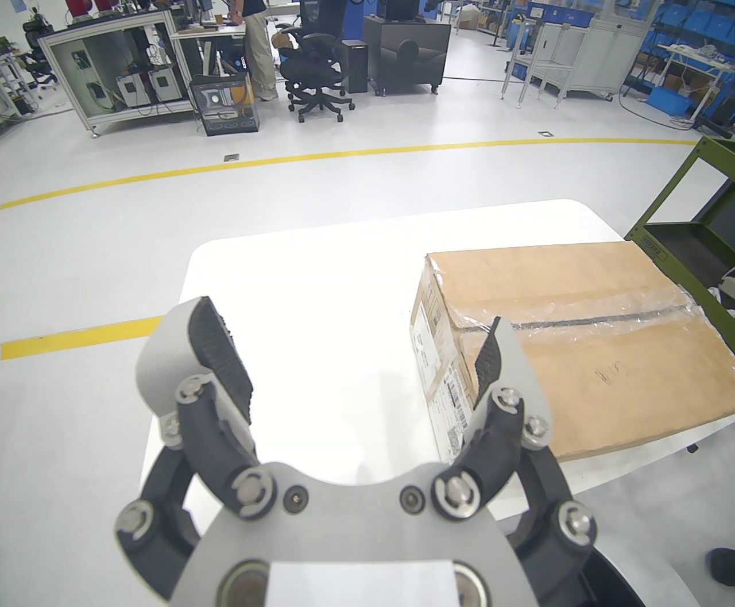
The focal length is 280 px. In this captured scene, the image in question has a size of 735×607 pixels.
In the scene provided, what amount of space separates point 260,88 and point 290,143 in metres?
1.296

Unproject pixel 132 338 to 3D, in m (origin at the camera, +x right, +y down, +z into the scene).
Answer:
(-0.991, 0.141, 1.170)

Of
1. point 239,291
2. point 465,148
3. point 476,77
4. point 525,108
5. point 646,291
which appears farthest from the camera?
point 476,77

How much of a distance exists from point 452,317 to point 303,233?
442 millimetres

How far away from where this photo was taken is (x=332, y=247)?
0.599m

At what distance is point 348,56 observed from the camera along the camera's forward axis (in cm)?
292.0

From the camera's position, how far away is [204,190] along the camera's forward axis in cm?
188.5

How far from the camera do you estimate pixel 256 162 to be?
2128mm

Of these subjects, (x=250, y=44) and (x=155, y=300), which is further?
(x=250, y=44)

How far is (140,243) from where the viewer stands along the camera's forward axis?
5.099 ft

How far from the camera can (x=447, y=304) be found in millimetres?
301

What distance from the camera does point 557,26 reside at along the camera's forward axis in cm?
242.9

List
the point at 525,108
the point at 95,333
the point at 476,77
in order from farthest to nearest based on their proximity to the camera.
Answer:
the point at 476,77
the point at 525,108
the point at 95,333

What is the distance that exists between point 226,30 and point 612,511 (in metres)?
3.671

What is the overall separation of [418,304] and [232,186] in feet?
6.558

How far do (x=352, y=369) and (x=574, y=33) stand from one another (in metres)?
4.451

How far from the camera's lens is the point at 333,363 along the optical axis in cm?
43.7

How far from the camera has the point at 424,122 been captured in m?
2.640

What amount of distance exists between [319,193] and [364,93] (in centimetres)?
218.3

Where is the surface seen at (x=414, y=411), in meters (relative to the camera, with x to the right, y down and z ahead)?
(0.082, 0.150, 0.393)

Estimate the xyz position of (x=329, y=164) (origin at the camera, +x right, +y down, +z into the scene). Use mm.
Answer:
(-214, -1112, 2122)

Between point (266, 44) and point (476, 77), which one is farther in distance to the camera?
point (476, 77)
